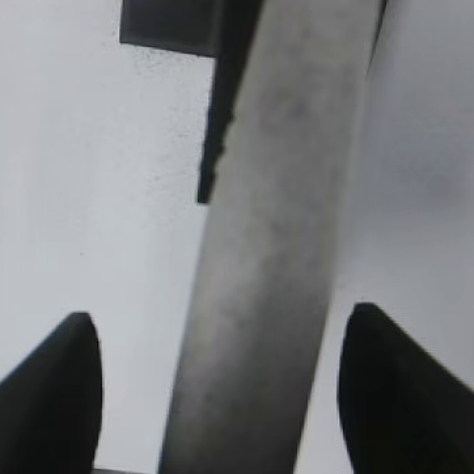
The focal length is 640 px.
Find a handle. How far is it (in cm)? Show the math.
Position in the image: (266, 266)
Endpoints: (203, 239), (332, 264)
Apparent size = √((332 - 203)² + (264 - 239)²) = 131 px
Physical size ≈ 1.6 cm
Distance = focal length · physical size / apparent size = 640 · 1.6 / 131 = 7.8 cm
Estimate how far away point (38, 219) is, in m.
0.231
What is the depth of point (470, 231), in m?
0.232
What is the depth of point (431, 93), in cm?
21.0
